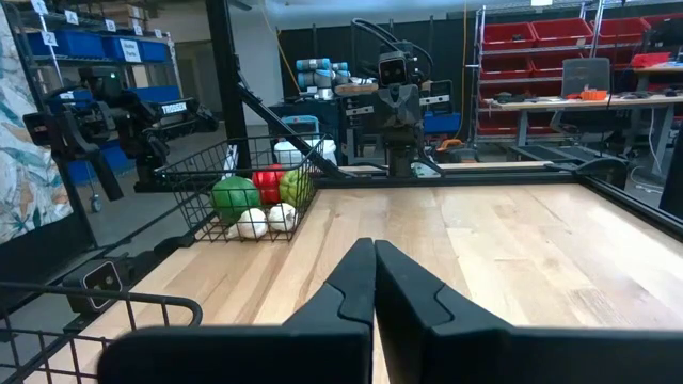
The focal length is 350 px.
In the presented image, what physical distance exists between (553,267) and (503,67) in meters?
3.828

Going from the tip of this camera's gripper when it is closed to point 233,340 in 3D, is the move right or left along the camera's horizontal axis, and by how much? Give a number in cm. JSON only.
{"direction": "left", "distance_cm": 2.2}

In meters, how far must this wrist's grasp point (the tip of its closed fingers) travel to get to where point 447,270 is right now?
0.357

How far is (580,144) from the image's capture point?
336.0cm

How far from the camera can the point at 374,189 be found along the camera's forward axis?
756 mm

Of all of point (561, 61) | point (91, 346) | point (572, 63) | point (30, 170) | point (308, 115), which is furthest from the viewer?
point (561, 61)

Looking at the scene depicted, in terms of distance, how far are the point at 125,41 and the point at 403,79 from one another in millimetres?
4161

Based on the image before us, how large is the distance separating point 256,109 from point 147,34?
4274mm

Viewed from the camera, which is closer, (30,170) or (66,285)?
(66,285)

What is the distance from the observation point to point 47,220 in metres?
2.126

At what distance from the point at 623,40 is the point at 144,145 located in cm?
459.9

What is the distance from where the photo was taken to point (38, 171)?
2.103 m

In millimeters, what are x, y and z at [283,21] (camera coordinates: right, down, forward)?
(-658, -1872, 3751)

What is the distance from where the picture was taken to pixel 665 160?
306.2cm

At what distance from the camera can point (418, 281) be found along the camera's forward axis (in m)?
0.076

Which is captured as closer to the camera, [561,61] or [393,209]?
[393,209]

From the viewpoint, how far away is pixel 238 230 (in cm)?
55.0

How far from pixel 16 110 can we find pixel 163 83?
7.729 feet

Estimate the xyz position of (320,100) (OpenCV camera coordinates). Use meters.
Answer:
(-0.185, -0.746, 2.782)

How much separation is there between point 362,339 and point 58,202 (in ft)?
9.417

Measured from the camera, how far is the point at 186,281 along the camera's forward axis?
448 mm

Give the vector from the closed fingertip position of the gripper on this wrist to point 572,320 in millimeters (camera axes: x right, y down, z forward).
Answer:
(215, 107, 229)

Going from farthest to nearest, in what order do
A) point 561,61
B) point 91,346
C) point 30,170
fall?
point 561,61, point 30,170, point 91,346

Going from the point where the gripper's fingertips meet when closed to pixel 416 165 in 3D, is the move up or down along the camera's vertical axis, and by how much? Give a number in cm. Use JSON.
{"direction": "up", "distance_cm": 8.3}

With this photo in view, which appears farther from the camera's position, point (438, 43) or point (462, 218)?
point (438, 43)

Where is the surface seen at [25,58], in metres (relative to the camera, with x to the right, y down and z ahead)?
(-1.935, -0.823, 2.084)

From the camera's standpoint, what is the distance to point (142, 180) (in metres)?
0.823
